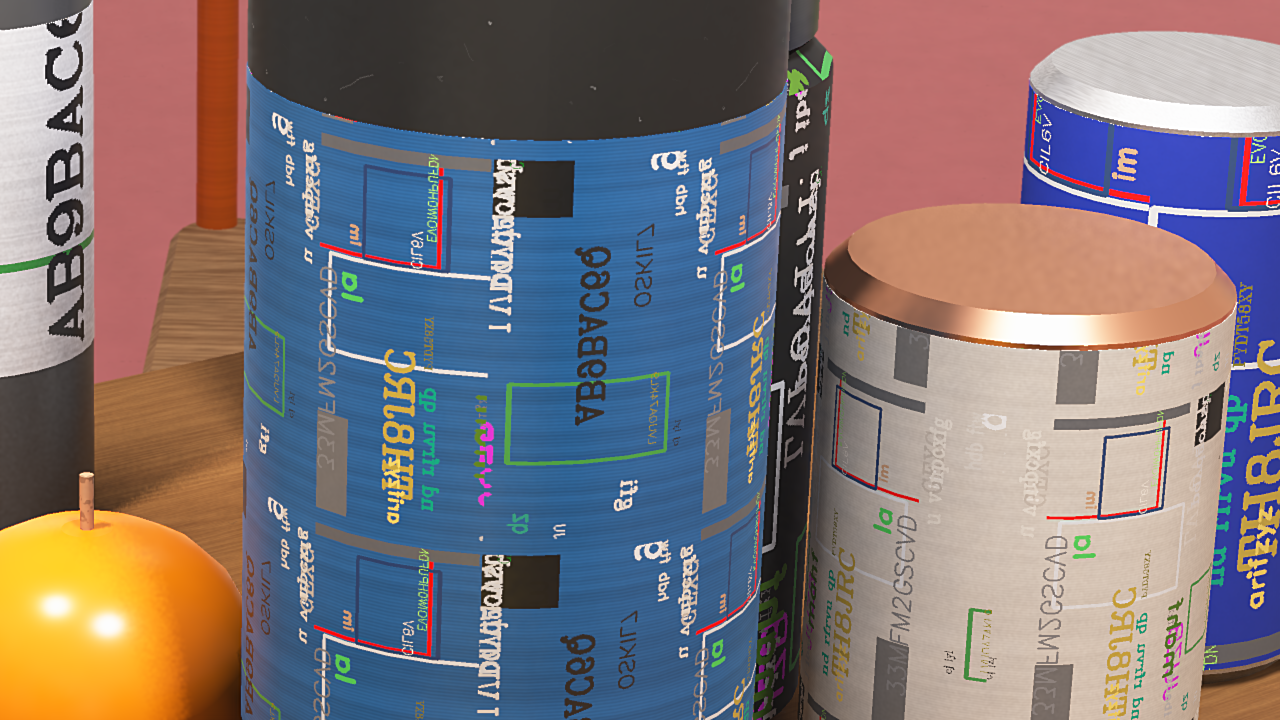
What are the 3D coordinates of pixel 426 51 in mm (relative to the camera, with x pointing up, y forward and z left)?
(47, 609, 33)

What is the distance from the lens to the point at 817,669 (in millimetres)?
728

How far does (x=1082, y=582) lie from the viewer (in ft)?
2.290

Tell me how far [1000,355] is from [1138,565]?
1.90 inches

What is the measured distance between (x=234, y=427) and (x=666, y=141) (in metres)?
0.334

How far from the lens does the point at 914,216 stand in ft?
2.417

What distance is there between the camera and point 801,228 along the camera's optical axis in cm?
74.3

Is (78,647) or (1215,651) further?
(1215,651)

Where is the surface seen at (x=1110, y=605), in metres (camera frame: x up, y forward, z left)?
(-0.043, 0.701, -0.083)

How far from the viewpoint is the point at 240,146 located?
4.537m

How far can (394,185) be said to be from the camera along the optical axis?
617 millimetres

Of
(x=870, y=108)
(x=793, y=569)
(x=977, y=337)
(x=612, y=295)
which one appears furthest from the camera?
(x=870, y=108)

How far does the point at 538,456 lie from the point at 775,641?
15.2 centimetres

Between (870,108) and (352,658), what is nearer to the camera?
(352,658)

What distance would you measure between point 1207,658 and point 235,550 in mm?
210

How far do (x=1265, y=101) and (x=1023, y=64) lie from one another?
4276 millimetres

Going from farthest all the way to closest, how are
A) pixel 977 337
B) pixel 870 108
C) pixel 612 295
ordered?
pixel 870 108 → pixel 977 337 → pixel 612 295

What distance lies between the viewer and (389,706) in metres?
0.645

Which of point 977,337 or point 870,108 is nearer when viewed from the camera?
point 977,337

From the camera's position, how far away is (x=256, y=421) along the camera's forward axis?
655 millimetres

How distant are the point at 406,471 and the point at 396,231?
3.9cm

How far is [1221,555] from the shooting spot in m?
0.800

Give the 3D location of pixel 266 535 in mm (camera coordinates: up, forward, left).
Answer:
(-29, 656, 61)
